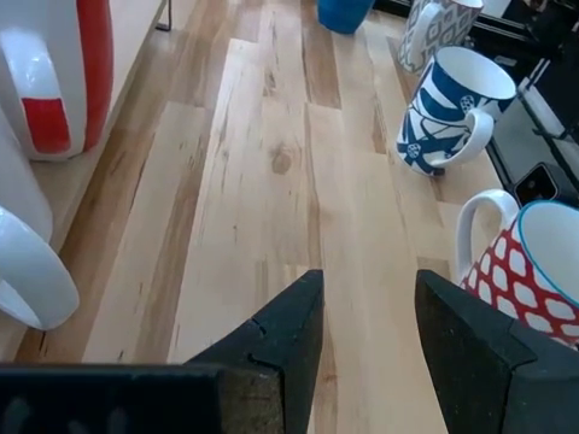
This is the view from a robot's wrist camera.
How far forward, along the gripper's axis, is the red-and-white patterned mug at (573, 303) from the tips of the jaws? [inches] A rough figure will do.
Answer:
Roughly 3 inches
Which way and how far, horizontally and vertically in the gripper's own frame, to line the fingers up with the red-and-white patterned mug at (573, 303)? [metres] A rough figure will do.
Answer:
Right by 0.11 metres, down by 0.06 metres
